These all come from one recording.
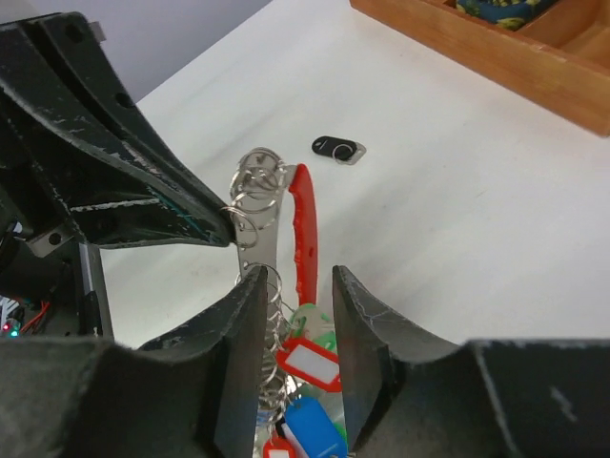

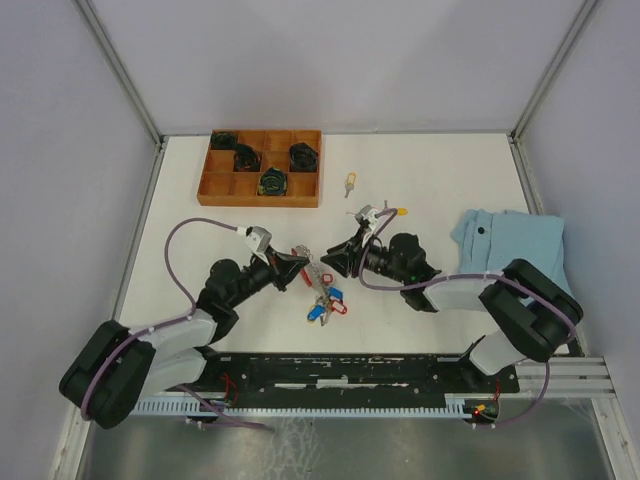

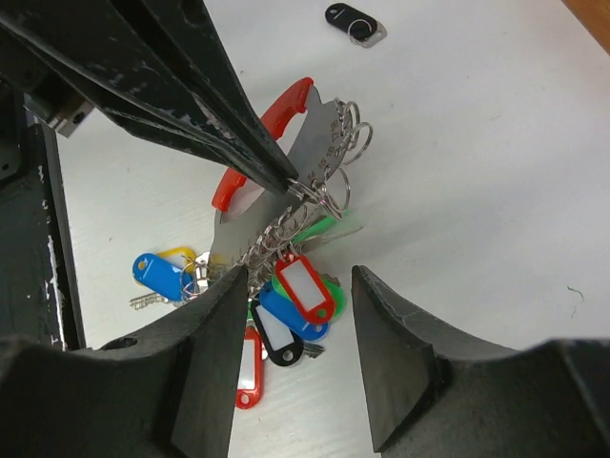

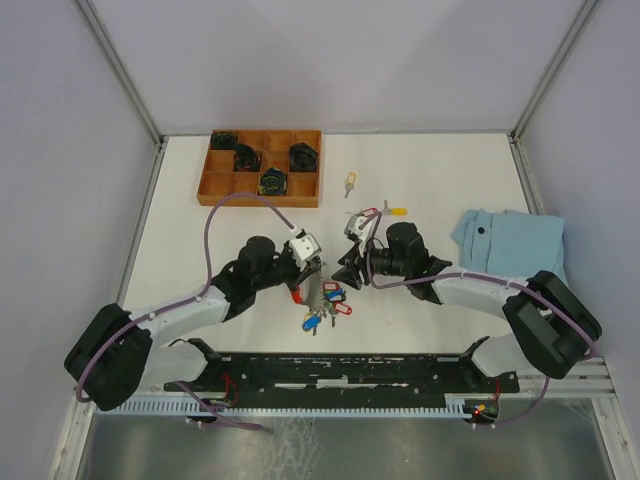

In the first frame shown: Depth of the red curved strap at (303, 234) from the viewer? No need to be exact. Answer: ~200 millimetres
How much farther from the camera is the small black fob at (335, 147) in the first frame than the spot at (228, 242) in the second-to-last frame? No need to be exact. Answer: 124 millimetres
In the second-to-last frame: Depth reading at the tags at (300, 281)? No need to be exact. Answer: ~222 millimetres
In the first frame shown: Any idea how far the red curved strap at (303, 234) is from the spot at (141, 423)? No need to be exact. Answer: ~164 millimetres
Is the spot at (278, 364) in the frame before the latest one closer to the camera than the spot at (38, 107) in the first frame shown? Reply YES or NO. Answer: NO
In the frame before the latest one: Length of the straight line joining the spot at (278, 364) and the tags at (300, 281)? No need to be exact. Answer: ~52 millimetres
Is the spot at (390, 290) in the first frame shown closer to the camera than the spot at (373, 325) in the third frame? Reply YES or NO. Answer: NO
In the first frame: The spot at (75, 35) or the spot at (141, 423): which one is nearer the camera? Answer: the spot at (141, 423)
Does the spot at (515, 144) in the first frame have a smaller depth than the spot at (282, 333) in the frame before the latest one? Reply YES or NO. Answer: NO
